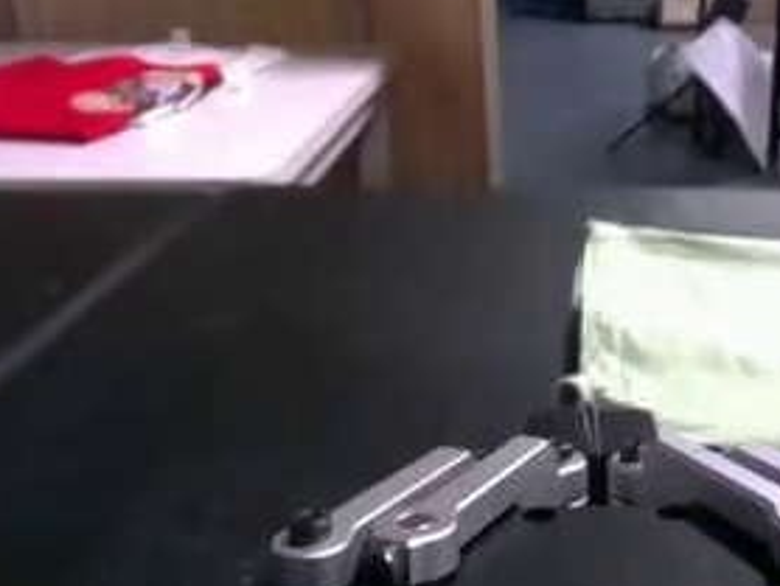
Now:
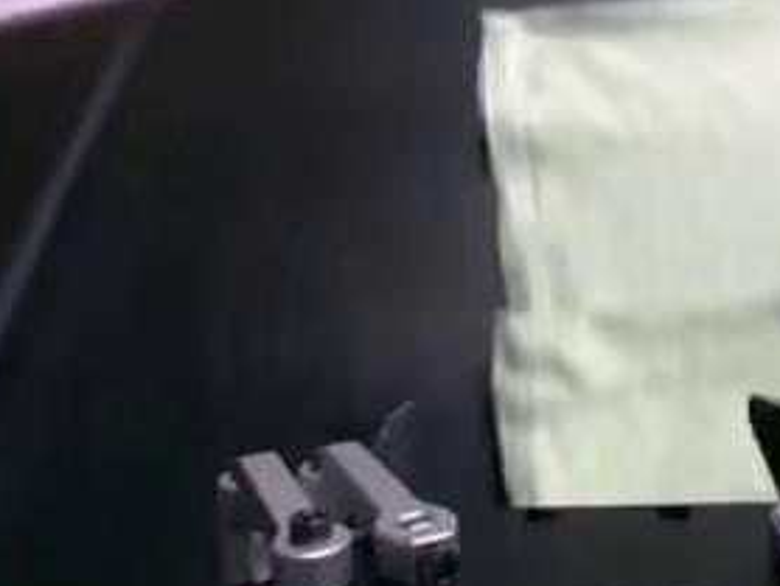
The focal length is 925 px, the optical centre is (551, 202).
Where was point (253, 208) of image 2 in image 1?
[203, 478]
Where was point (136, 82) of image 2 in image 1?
[148, 277]
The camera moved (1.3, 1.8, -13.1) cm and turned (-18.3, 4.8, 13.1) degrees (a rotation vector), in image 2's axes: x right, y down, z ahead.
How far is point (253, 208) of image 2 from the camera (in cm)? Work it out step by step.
In image 1: (203, 478)
Lens distortion: small
With the camera's turn undone = (203, 478) rotated by (18.3, -4.8, -13.1) degrees = (172, 259)
Disparity in x = 172 - 253 = -81 px
Pixels from centre = 172 - 551 = -379 px
Depth = (focal length · move right - pixels from centre · move ahead) / disparity = (925 · 1.3 - (-379) · (-13.1)) / (-81) = (1202.5 - 4964.9) / (-81) = -3762.4 / (-81) = 46.4 cm
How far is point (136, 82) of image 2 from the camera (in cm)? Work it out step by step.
In image 1: (148, 277)
Lens distortion: small
With the camera's turn undone = (148, 277) rotated by (18.3, -4.8, -13.1) degrees = (43, 82)
Disparity in x = 43 - 136 = -93 px
Pixels from centre = 43 - 551 = -508 px
Depth = (focal length · move right - pixels from centre · move ahead) / disparity = (925 · 1.3 - (-508) · (-13.1)) / (-93) = (1202.5 - 6654.8) / (-93) = -5452.3 / (-93) = 58.6 cm
